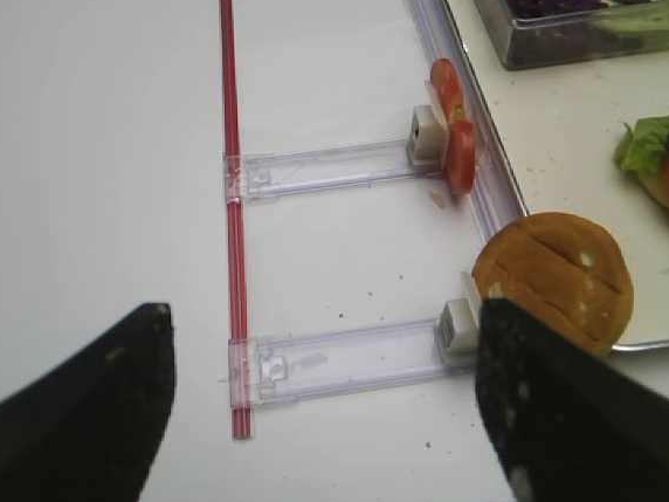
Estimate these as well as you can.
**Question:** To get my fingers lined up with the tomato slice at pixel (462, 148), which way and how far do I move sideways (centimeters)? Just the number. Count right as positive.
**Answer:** 8.6

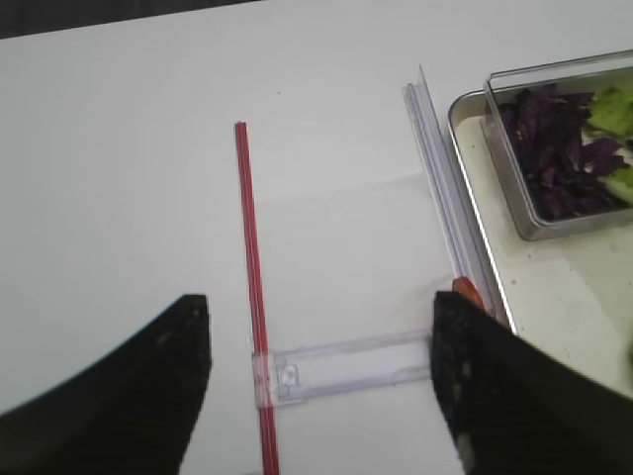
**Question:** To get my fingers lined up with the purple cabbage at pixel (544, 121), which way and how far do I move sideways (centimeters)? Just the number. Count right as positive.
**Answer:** 19.2

